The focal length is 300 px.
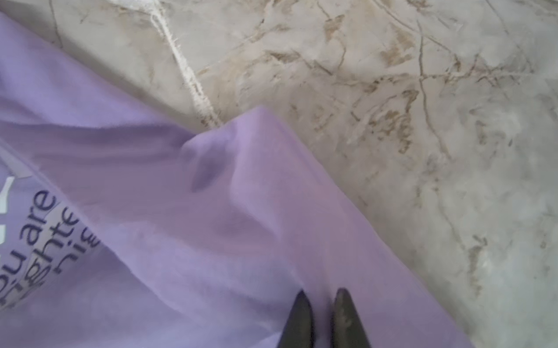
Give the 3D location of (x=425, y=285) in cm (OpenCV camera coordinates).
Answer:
(9.3, 6.5, 18.3)

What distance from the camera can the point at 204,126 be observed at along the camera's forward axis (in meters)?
0.22

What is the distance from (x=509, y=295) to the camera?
0.566 ft

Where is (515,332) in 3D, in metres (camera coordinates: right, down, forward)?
(0.143, 0.090, 0.171)

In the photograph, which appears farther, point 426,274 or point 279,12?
point 279,12

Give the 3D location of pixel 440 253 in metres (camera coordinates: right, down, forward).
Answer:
(0.103, 0.047, 0.182)

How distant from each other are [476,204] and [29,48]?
0.32 m

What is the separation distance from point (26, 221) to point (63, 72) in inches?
3.66

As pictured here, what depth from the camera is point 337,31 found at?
0.675ft

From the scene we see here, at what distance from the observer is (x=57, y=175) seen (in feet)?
0.68

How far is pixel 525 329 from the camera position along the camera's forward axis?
6.69 inches

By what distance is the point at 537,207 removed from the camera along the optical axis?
0.566ft

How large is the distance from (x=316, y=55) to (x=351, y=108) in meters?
0.05

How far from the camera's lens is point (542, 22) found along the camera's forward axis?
0.587 feet

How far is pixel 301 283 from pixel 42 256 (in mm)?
178

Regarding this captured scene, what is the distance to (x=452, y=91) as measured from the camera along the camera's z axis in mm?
187

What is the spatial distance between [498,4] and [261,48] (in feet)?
0.59

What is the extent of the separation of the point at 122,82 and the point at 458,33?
9.78 inches

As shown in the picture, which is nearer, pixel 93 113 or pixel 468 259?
pixel 468 259

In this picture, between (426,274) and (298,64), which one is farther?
(298,64)

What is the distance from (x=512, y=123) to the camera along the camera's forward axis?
0.586 ft
